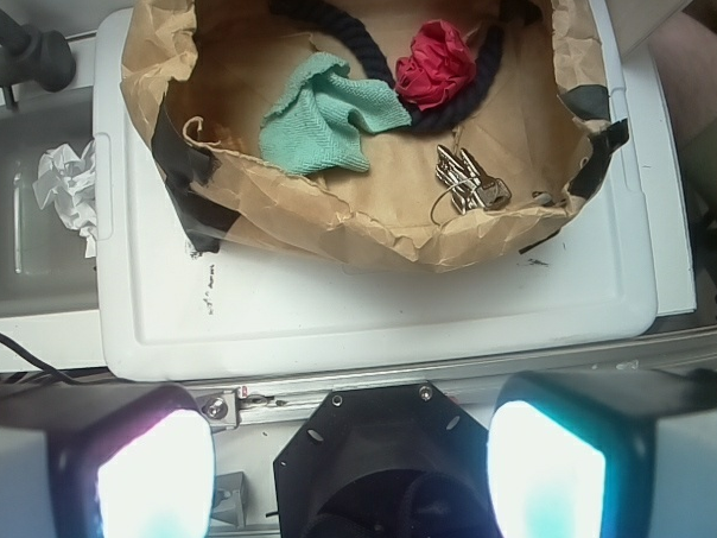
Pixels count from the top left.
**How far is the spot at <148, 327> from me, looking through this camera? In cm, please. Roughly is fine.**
28cm.

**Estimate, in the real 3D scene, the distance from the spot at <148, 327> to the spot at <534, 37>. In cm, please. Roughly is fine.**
35cm.

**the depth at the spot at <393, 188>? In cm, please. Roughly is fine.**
29cm.

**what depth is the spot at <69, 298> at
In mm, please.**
286mm.

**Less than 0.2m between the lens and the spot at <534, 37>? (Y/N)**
N.

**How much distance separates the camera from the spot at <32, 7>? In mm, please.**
267mm.

